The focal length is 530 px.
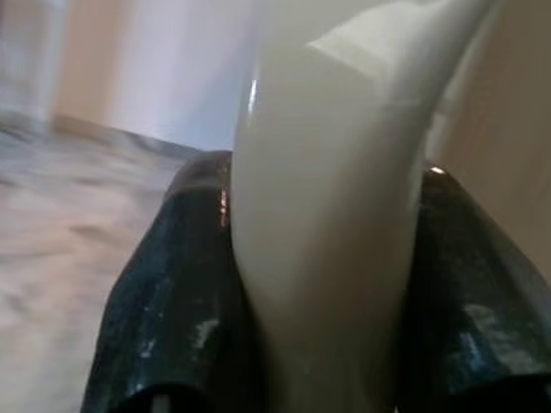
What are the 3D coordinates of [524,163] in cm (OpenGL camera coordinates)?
(37.5, 6.7, -82.6)

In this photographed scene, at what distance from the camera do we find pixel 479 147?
0.811 m

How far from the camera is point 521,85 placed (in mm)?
790

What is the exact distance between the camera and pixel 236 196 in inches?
2.38

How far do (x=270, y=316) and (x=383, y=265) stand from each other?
14 mm

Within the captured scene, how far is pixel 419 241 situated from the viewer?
0.209 feet

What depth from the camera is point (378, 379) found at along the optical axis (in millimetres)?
66

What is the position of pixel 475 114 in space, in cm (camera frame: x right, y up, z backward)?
(29.4, 13.7, -79.5)

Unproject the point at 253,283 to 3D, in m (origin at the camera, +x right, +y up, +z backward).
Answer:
(-0.002, -0.009, -0.060)

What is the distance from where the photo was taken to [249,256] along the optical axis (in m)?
0.060

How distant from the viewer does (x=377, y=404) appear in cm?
6.8

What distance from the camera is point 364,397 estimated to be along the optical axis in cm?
6.7

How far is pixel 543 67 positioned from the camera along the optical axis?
78.6 centimetres
